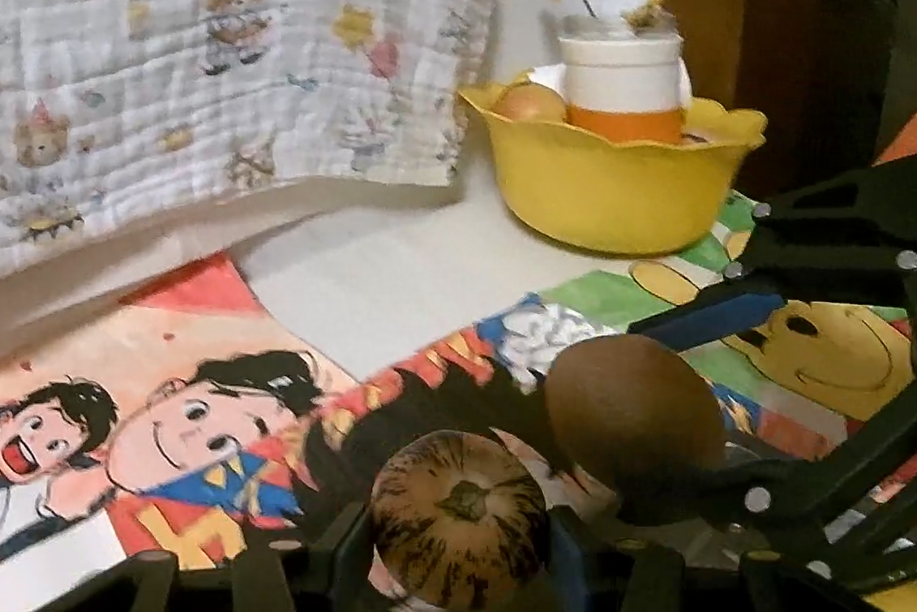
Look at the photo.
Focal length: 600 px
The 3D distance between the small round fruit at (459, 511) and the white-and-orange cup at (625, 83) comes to three hundred six millimetres.
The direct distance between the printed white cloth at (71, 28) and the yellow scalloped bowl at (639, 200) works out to three hundred forty millimetres.
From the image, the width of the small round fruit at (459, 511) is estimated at forty-six millimetres.
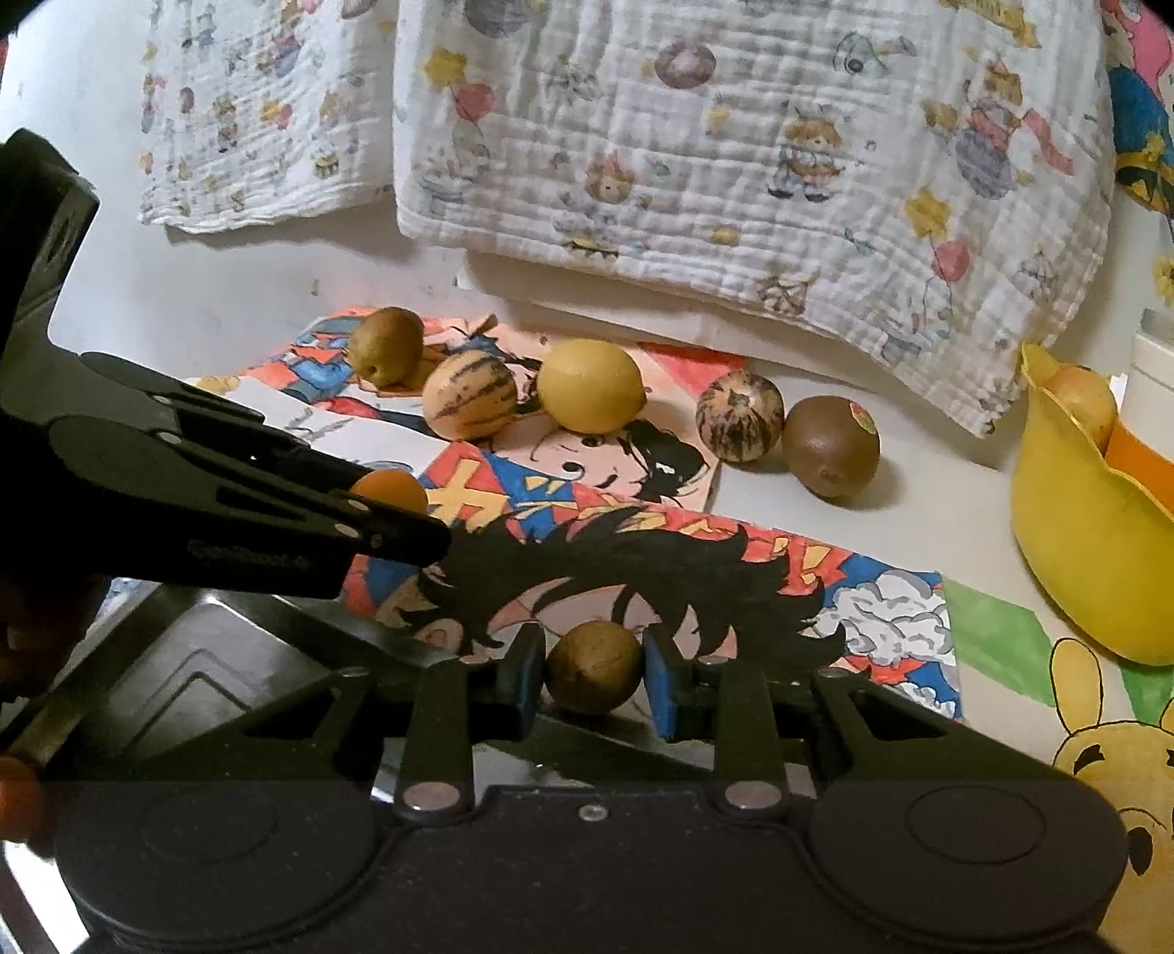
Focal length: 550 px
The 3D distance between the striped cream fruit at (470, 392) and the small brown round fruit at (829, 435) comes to one hundred eighty-eight millimetres.
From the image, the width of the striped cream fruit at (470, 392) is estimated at fifty-one millimetres.
